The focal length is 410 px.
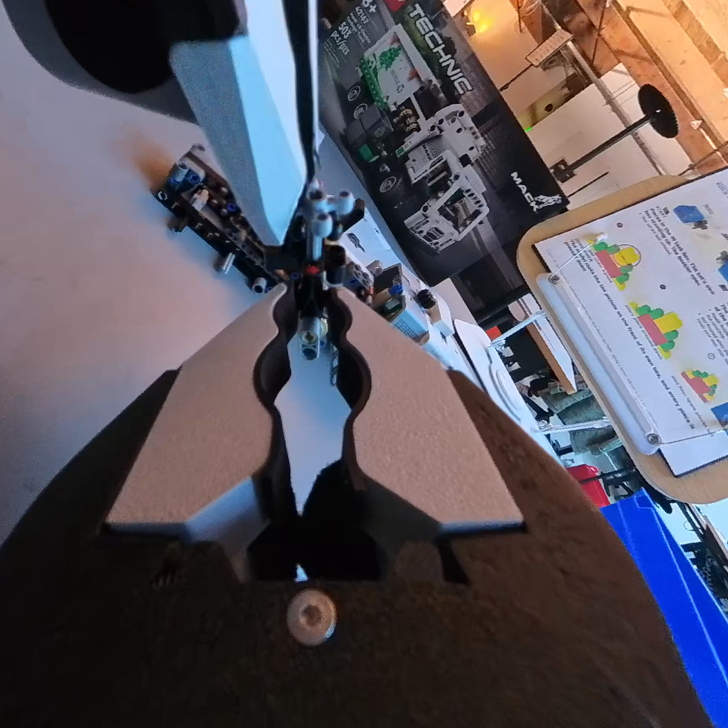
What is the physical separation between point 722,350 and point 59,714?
610 millimetres

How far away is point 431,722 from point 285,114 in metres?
0.101

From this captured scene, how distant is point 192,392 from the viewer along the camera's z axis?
0.281ft

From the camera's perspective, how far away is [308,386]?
0.246 metres

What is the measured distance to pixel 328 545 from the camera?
182mm

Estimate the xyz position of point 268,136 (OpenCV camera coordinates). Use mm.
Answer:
(-21, -49, 83)

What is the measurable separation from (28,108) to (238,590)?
8.95 inches

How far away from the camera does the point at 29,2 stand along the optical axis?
6.7cm

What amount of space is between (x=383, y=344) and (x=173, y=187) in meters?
0.177

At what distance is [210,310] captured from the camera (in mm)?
204

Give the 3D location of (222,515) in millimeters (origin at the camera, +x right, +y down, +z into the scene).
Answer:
(-24, 24, 66)

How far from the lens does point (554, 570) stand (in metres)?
0.064

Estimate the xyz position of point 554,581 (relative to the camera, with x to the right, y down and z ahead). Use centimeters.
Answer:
(2.5, 2.9, 6.3)

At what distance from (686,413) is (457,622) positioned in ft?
1.738

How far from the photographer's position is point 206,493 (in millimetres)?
67

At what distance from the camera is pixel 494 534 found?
2.66 inches

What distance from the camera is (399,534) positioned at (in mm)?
72

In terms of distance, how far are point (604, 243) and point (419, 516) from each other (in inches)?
21.72
